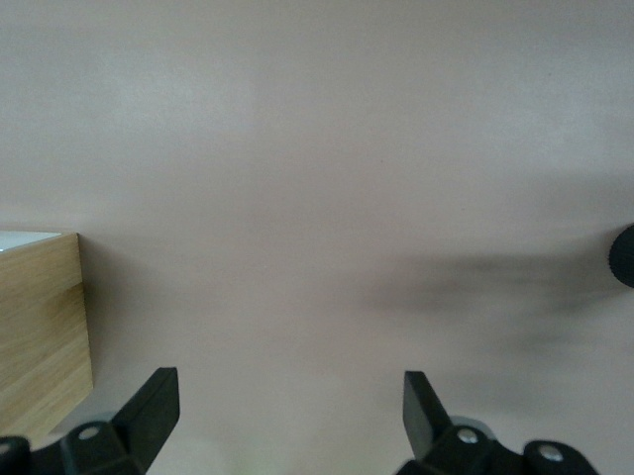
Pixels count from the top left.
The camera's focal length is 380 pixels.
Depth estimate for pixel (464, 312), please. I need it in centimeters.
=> 55 cm.
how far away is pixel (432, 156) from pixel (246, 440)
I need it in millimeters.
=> Around 521 mm, point to point.
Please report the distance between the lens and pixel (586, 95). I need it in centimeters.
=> The depth is 48 cm.
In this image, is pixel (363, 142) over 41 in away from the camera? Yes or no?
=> no
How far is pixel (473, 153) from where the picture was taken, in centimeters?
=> It's 50 cm away.
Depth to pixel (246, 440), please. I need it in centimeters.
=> Approximately 61 cm.
